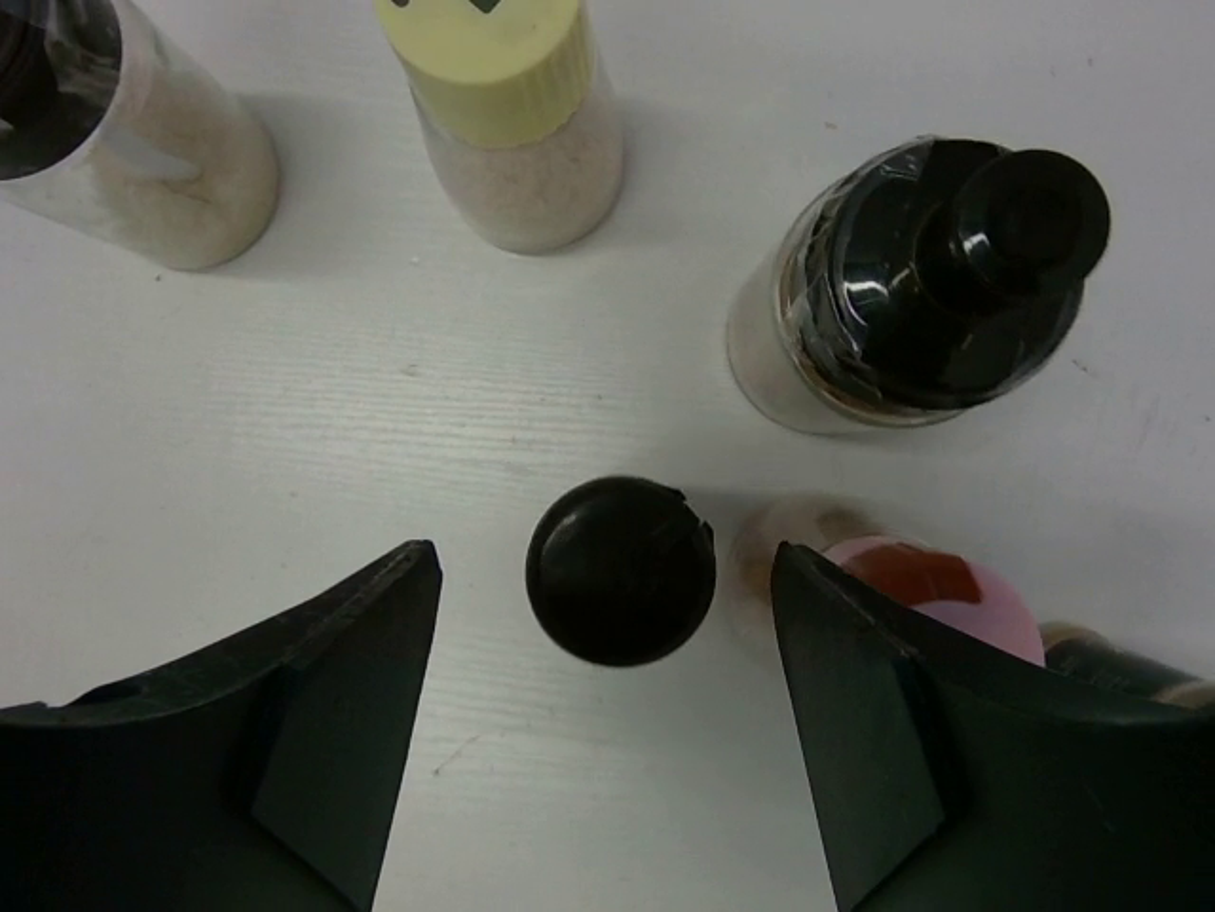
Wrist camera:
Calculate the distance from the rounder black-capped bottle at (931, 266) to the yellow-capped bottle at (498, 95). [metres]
0.098 m

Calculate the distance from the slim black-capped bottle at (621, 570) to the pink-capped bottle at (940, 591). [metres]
0.065 m

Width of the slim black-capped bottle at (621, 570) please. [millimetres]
40 mm

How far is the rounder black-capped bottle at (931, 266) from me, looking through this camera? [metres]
0.139 m

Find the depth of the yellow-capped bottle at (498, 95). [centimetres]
16.3 cm

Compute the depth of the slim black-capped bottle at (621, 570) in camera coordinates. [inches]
6.1 in

